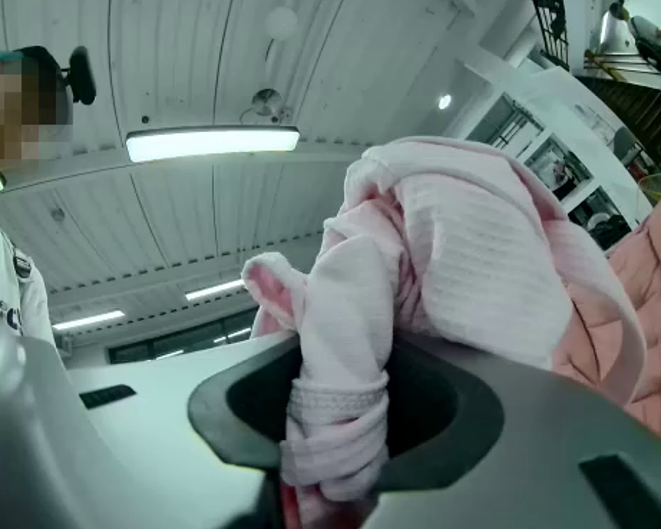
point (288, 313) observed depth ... 10 centimeters
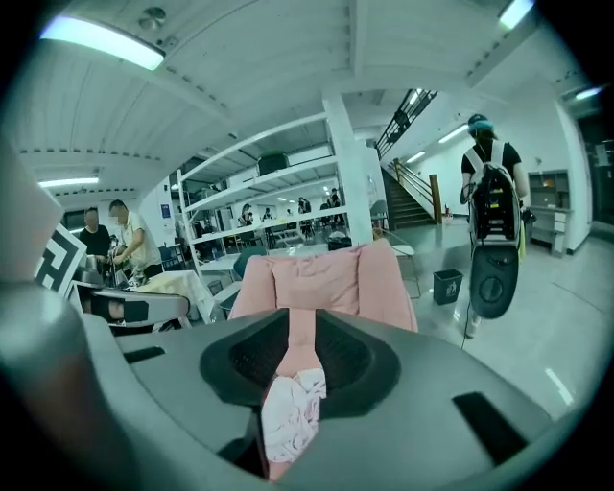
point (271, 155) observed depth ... 119 centimeters
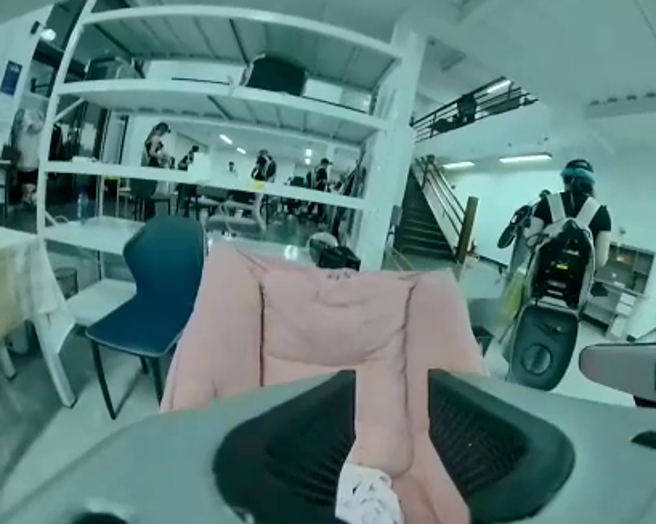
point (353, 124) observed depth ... 116 centimeters
